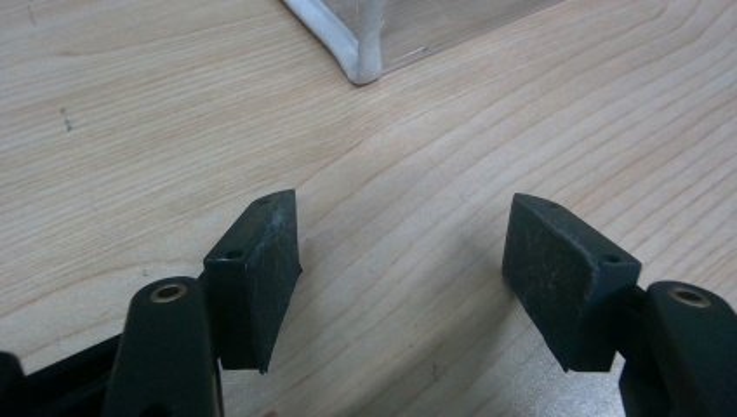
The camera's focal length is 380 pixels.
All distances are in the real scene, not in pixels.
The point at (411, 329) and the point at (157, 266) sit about 74 mm from each other.
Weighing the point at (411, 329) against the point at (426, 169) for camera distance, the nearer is the point at (411, 329).
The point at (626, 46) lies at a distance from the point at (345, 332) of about 164 mm.
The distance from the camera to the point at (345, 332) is 100 mm.
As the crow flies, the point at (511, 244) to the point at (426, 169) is 44 mm.
